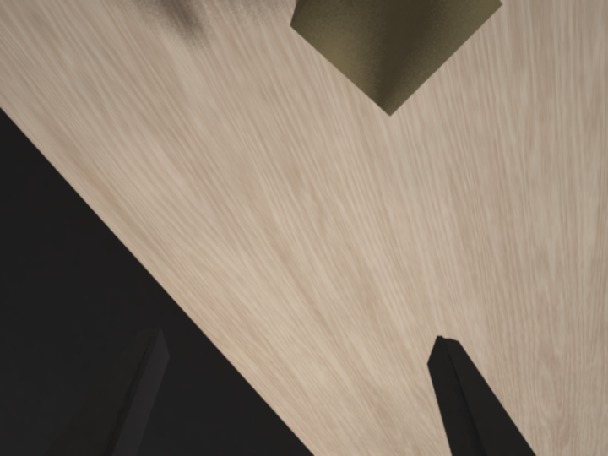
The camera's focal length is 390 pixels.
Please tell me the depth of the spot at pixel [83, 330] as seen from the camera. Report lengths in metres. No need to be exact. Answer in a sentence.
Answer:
The distance between the lens and the spot at pixel [83, 330] is 0.41 m.
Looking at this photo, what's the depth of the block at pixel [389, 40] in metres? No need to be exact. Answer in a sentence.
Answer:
From the lens, the block at pixel [389, 40] is about 0.15 m away.
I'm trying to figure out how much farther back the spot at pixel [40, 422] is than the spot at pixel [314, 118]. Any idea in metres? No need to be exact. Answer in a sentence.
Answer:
From the viewpoint, the spot at pixel [40, 422] is farther than the spot at pixel [314, 118] by approximately 0.11 m.
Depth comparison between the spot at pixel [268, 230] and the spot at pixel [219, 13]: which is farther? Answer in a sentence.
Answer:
Between the spot at pixel [268, 230] and the spot at pixel [219, 13], the object deeper in the scene is the spot at pixel [268, 230].
